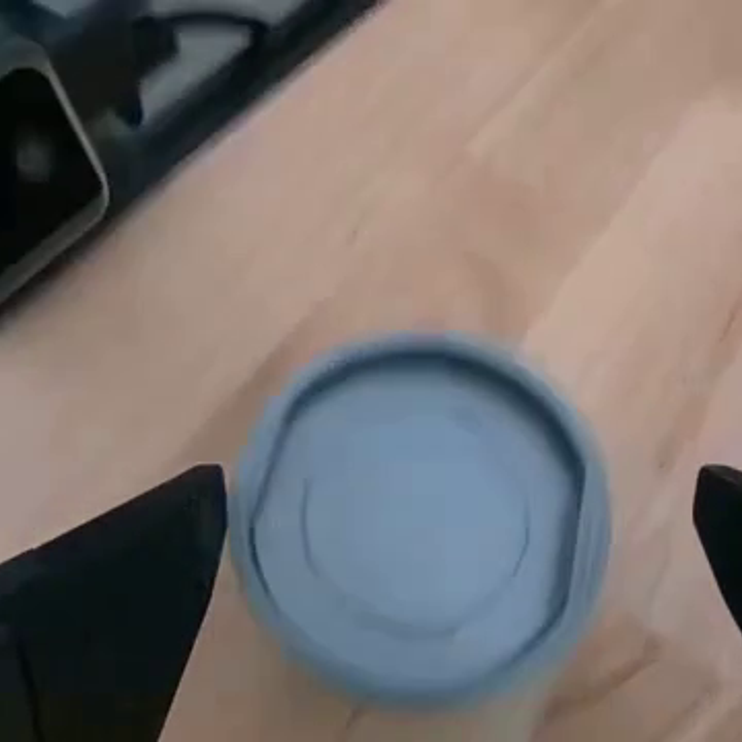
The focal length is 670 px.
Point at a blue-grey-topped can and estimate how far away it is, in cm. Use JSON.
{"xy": [419, 506], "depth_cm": 11.3}
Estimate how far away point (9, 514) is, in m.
0.137
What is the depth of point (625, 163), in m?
0.192
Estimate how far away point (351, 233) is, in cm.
17.4
